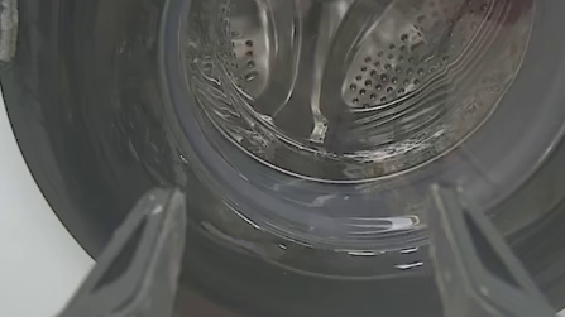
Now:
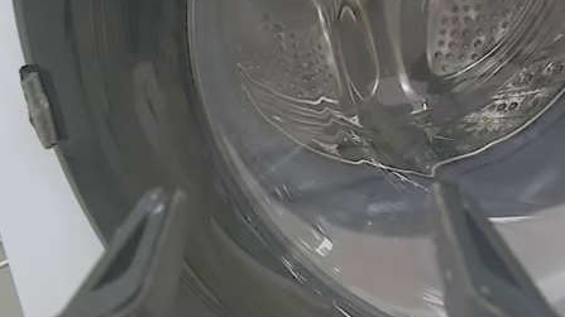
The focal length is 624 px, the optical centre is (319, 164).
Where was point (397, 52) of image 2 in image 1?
[318, 72]
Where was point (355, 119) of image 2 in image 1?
[266, 119]
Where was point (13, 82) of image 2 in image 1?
out of view
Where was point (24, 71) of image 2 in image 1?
out of view
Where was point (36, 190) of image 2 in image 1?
out of view
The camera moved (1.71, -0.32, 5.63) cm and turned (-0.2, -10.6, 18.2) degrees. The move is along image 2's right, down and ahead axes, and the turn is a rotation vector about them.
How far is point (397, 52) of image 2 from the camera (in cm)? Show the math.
Same point in image 1: (318, 72)
Lens distortion: small
With the camera's turn undone = (318, 72) rotated by (0.2, 10.6, -18.2) degrees = (403, 55)
Parallax in x = 403 - 397 = 6 px, too small to triangulate
Depth ≈ 44.6 cm
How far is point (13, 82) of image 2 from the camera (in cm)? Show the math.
Same point in image 1: out of view, so can't triangulate
Depth ≈ 37.7 cm
